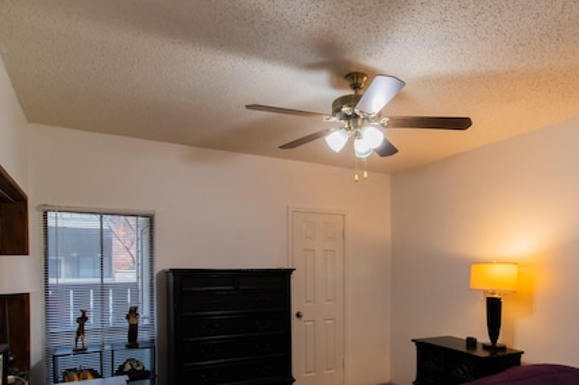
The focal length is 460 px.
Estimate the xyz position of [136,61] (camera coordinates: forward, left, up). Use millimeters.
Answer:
(2567, 796, 695)

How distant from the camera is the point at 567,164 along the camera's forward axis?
328 cm

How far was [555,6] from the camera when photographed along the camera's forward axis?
1.82m

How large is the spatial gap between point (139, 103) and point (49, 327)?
1996mm

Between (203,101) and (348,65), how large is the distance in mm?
1138

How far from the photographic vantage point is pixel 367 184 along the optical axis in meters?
5.33

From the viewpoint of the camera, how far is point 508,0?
181 cm

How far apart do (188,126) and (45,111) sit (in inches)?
38.7

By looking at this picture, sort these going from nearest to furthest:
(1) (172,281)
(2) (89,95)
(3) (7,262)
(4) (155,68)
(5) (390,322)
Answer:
(3) (7,262) < (4) (155,68) < (2) (89,95) < (1) (172,281) < (5) (390,322)

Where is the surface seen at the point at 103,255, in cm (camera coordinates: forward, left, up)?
(419, 158, -54)

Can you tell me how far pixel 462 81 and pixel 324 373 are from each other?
11.4 ft

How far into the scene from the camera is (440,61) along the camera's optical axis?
2.40 m

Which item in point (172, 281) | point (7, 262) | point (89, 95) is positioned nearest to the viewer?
point (7, 262)

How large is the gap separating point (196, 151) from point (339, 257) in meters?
1.89

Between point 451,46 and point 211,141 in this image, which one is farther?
point 211,141

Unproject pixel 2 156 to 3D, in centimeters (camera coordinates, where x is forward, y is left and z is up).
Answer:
(271, 154, 20)

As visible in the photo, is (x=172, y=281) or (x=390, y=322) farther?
(x=390, y=322)

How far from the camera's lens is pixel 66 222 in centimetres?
408

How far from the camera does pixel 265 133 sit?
12.8ft

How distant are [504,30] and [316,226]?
3.24 m

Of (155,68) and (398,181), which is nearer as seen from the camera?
(155,68)

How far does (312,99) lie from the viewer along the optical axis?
3035 millimetres

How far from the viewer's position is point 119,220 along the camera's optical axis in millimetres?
4277
